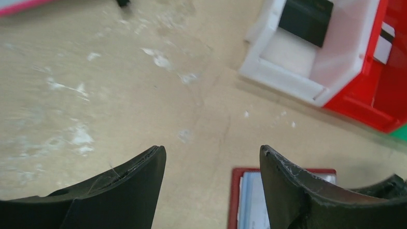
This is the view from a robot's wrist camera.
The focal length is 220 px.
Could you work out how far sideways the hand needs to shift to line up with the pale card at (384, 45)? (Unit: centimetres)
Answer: 25.7 to the right
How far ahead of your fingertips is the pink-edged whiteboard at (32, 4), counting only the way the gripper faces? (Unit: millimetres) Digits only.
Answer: 138
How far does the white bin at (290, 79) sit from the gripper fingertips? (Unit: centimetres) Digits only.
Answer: 15.7
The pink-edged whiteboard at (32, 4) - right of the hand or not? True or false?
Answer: false
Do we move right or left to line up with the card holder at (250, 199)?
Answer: right
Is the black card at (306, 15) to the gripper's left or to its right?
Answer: right
